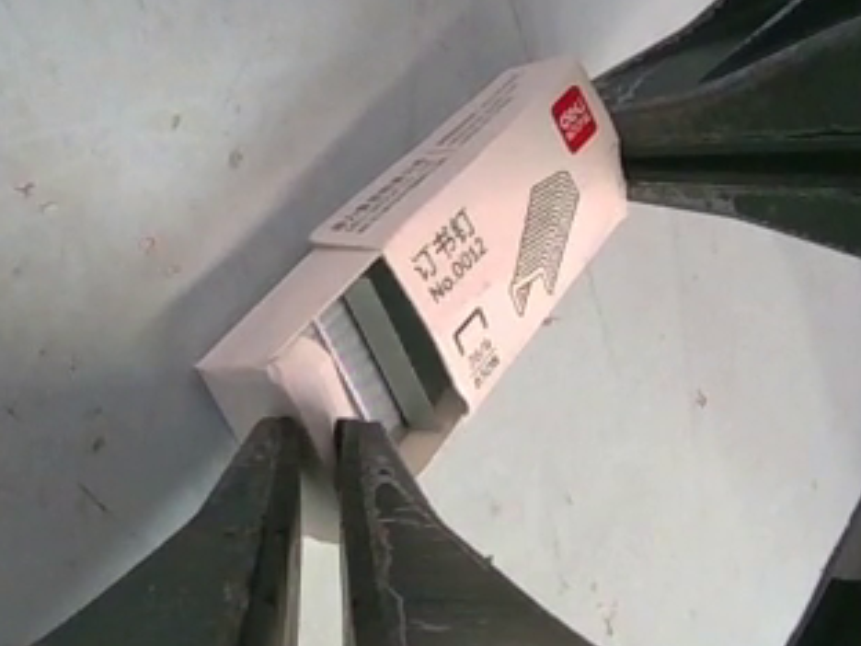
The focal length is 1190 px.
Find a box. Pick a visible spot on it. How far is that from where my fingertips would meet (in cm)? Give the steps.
Where the fingertips would meet: pixel (316, 446), depth ≈ 14.9 cm
Box: pixel (384, 340), depth ≈ 15.8 cm
Forward = object depth − fingertip depth = 15.8 − 14.9 = 0.9 cm
Right of the fingertips ≈ 0.9 cm
Down from the fingertips ≈ -1.3 cm
Straight-line distance = √(forward² + right² + down²) = √(0.9² + 0.9² + (-1.3)²) = 1.8 cm
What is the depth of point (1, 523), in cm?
13.0
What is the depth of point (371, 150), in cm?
17.9
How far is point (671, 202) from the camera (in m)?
0.19
